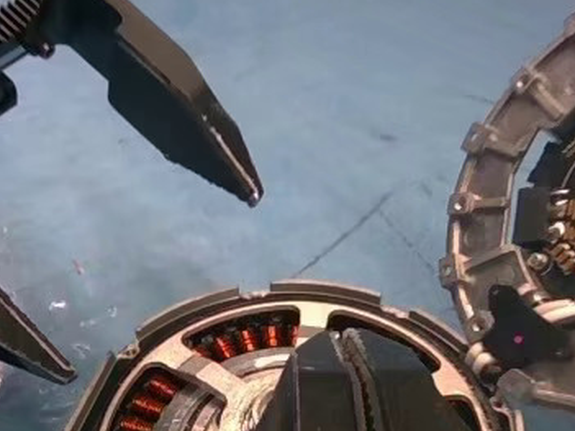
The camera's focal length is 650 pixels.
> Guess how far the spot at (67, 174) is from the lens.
about 0.278 m
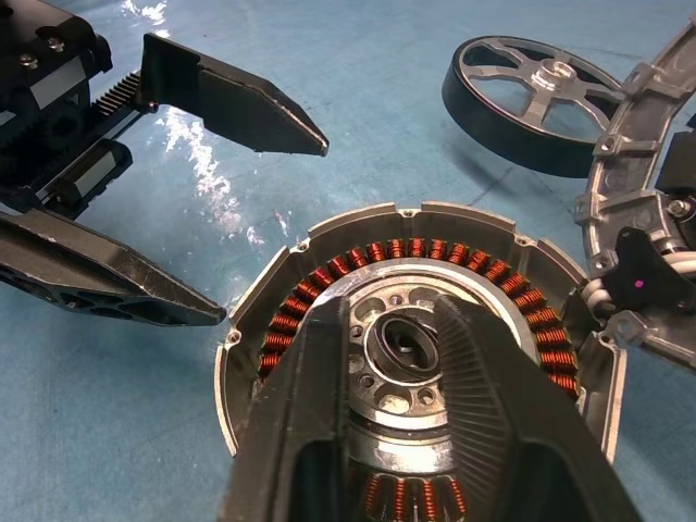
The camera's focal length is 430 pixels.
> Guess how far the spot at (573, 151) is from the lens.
about 0.168 m
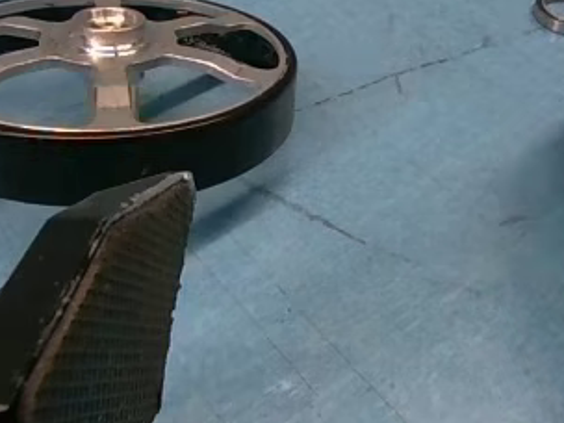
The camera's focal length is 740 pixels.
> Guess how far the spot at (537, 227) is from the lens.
about 0.165 m
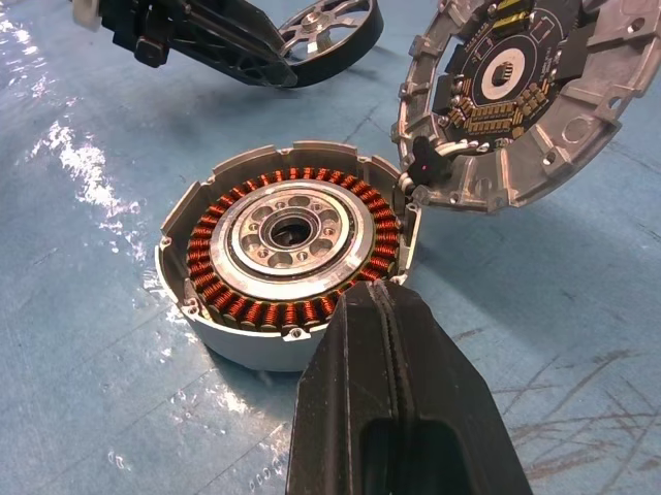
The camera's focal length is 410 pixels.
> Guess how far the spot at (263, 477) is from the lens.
about 0.125 m
